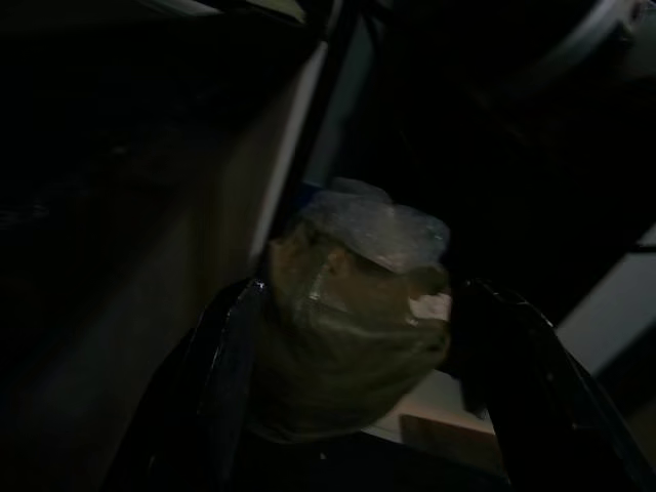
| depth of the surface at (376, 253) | 87.0 cm |
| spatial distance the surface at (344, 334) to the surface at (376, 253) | 17.9 cm |
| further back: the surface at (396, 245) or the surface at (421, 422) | the surface at (421, 422) |
